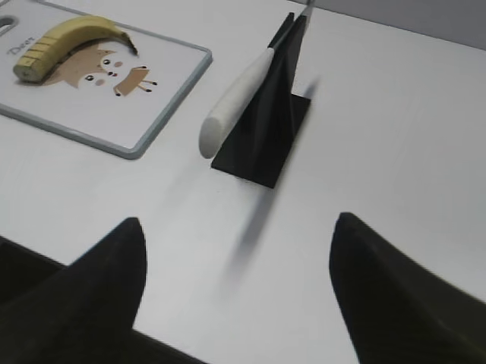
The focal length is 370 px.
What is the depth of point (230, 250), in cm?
37.5
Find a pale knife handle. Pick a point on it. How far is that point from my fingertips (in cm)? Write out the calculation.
Where the fingertips would meet: pixel (241, 246), depth ≈ 12.1 cm
Pale knife handle: pixel (218, 124), depth ≈ 27.6 cm
Forward = object depth - fingertip depth = 27.6 - 12.1 = 15.5 cm
Right of the fingertips ≈ -1.8 cm
Down from the fingertips ≈ -5.7 cm
Total distance = √(forward² + right² + down²) = √(15.5² + (-1.8)² + (-5.7)²) = 16.6 cm
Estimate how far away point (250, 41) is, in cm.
59.0
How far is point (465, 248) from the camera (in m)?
0.390
